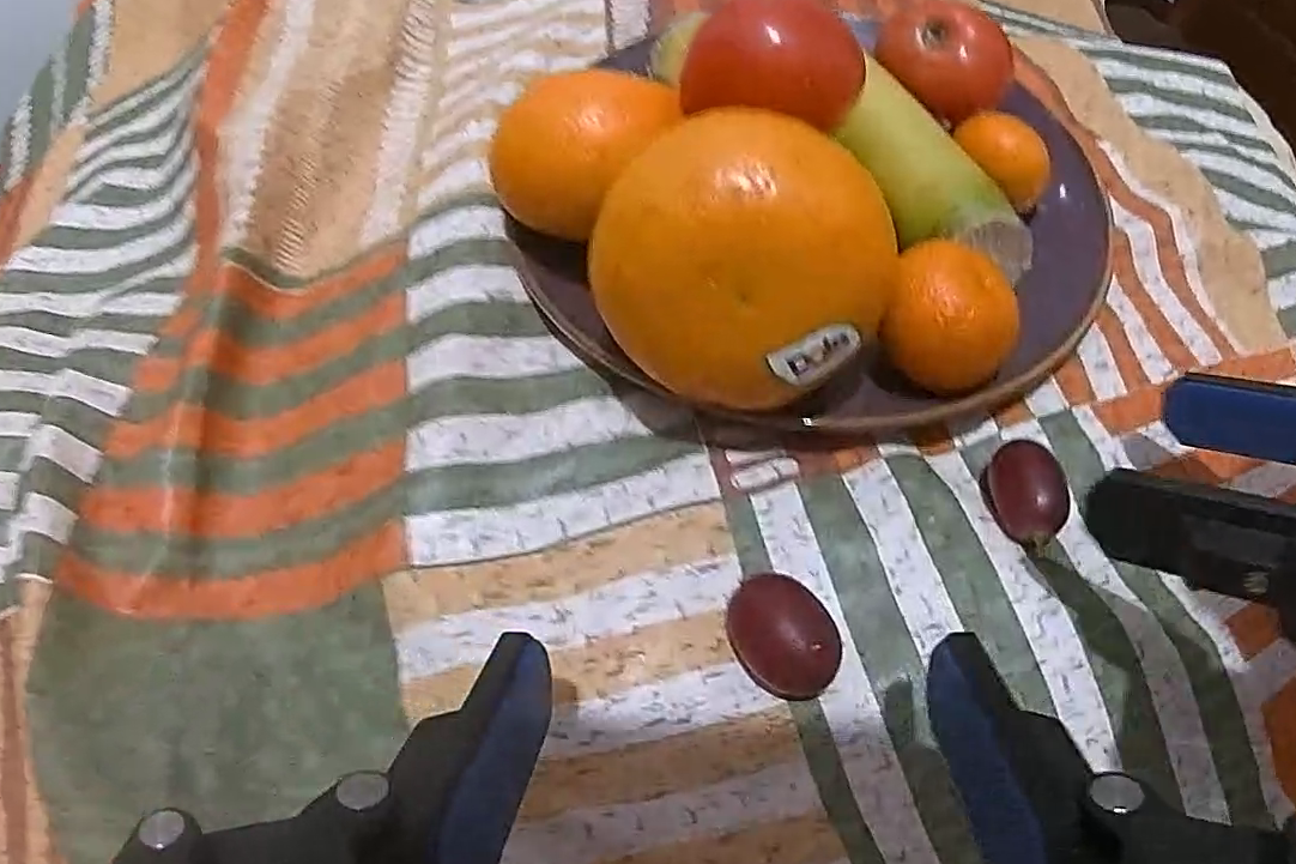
Going by the picture, should the dark purple plate @ (1079,237) be shifted left or right to make it more off-centre?
A: left B: right
Answer: B
Is a right pan the correct fix for the dark purple plate @ (1079,237) being off-centre?
A: yes B: no
Answer: A
In a photo editor, should I drag the smaller orange @ (576,153) right or left to bring it horizontally closer to the dark red grape @ (783,634)?
A: right B: left
Answer: A
